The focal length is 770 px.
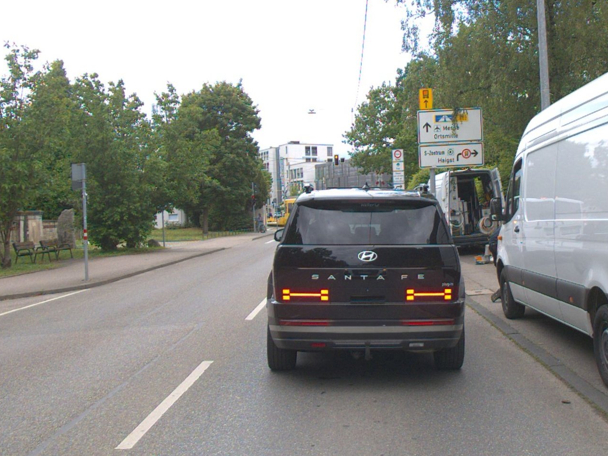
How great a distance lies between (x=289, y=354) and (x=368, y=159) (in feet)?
193

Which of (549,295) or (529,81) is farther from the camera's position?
(529,81)

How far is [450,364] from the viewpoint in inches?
292

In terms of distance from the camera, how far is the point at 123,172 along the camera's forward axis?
111 ft

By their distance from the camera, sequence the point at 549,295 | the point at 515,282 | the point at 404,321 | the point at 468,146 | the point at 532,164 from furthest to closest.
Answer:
the point at 468,146, the point at 515,282, the point at 532,164, the point at 549,295, the point at 404,321

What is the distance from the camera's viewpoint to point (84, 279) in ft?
69.4

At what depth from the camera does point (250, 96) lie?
210 ft

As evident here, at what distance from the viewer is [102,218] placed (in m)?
34.3

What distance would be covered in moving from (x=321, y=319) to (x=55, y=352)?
4128 mm

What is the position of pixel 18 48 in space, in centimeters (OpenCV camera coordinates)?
(-825, -497, 2318)

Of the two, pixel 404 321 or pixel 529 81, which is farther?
pixel 529 81

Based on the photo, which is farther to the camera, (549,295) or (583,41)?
(583,41)

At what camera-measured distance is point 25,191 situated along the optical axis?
23.6m

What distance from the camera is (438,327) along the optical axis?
6654 millimetres

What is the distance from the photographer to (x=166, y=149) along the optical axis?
35.1 metres

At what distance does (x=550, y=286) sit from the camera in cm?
812

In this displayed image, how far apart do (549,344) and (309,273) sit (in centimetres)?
339

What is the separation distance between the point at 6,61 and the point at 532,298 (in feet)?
61.4

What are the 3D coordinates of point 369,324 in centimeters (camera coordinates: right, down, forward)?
(57, 79, 669)

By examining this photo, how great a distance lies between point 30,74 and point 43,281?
6661mm

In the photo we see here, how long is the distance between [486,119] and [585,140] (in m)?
19.5

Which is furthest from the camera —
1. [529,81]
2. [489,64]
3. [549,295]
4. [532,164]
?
[489,64]

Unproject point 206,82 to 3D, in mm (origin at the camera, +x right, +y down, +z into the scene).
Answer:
(-7589, -10919, 61488)
